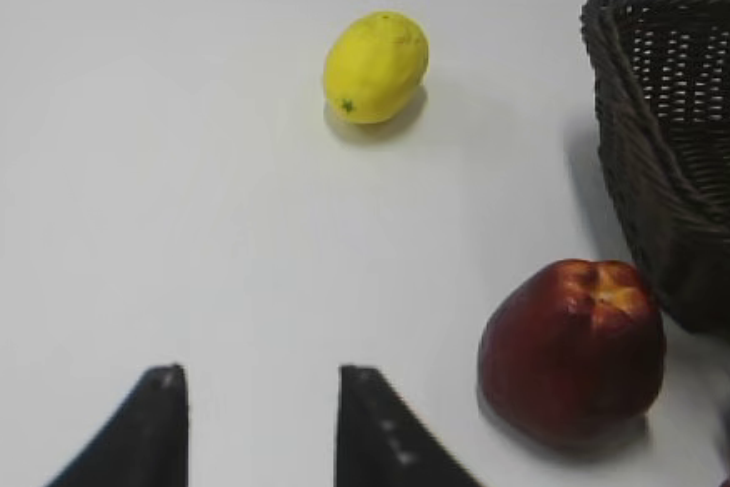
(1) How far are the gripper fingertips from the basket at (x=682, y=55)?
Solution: approximately 17.0 in
